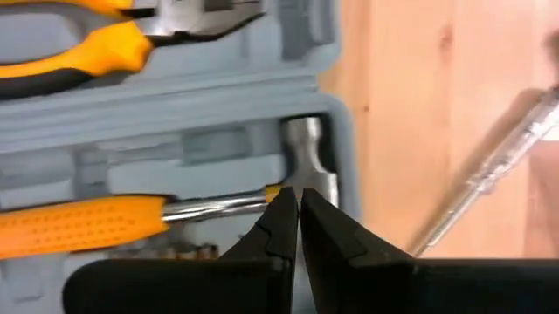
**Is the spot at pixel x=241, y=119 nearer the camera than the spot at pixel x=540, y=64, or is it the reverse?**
The spot at pixel x=241, y=119

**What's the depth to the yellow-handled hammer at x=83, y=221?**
Approximately 4.7 inches

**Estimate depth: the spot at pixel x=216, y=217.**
Approximately 4.9 inches

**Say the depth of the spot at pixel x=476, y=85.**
Approximately 6.1 inches

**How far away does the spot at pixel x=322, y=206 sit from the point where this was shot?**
Approximately 3.5 inches

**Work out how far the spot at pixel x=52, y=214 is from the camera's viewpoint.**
Approximately 4.8 inches

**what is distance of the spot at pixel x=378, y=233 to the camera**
Approximately 6.1 inches

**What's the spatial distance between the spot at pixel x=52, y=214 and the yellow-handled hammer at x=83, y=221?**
Approximately 0.6 inches

